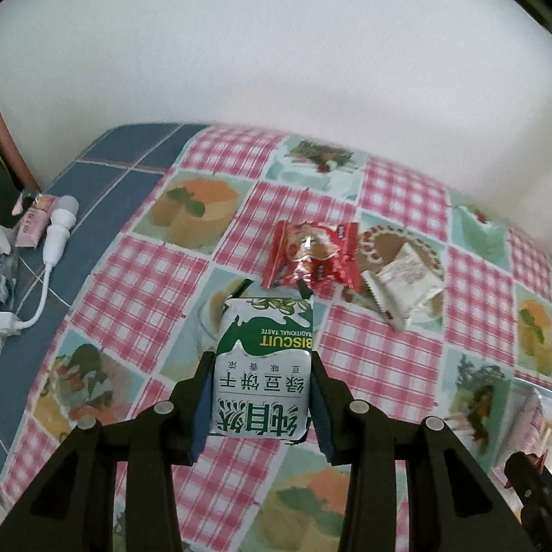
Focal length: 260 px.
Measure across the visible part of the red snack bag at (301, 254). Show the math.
True span ≈ 7.8 cm
Edge pixels: (270, 254), (355, 256)
Apparent span = √((355 − 270)² + (256 − 254)²) = 85 px
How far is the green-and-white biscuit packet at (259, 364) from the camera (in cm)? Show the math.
True span ≈ 3.8 cm
Edge pixels: (215, 362), (310, 368)
Apparent span = √((310 − 215)² + (368 − 362)²) = 95 px
Depth = focal length × true span ÷ apparent span = 260 × 3.8 ÷ 95 = 10.4 cm
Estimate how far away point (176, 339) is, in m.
0.220
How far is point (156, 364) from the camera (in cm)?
20.9
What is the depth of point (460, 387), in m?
0.181
